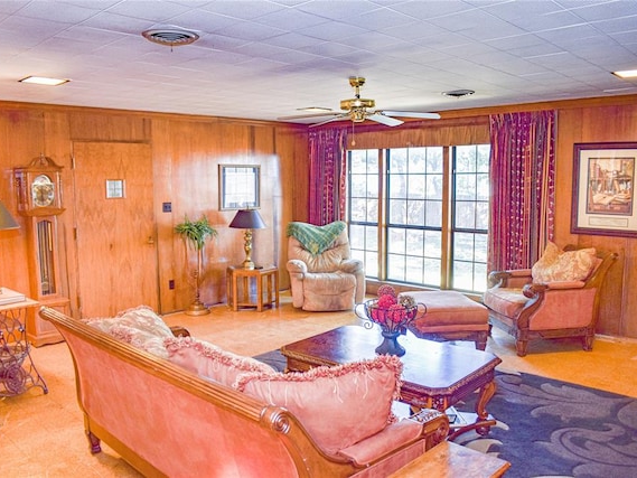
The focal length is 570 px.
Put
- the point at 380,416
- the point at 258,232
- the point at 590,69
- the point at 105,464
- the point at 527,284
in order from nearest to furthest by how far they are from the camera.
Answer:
1. the point at 380,416
2. the point at 105,464
3. the point at 590,69
4. the point at 527,284
5. the point at 258,232

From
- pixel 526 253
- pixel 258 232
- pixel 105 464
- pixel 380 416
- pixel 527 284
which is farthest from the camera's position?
pixel 258 232

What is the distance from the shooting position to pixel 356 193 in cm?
816

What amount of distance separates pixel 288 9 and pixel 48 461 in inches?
114

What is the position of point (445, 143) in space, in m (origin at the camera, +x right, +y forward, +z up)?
(1.54, 6.98, 1.16)

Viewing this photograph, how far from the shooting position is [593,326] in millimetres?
5506

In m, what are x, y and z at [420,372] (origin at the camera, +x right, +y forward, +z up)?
(0.61, 3.45, -0.80)

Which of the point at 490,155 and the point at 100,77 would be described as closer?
the point at 100,77

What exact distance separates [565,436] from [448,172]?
399 centimetres

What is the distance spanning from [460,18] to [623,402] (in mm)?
3085

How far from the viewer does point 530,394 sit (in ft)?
14.3

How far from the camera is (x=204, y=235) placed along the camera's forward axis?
7024 millimetres

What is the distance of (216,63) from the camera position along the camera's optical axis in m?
3.83

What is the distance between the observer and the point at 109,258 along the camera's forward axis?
6.33 metres

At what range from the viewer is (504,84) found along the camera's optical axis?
16.2ft

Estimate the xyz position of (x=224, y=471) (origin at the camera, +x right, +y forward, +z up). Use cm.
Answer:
(-38, 230, -94)

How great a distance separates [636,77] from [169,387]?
14.2 ft

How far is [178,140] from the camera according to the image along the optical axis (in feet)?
22.7

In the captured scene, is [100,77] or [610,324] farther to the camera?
[610,324]

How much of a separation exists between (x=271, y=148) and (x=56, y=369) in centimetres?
420

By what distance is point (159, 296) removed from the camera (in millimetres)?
6826

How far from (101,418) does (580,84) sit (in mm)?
4578

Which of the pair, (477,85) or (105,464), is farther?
(477,85)
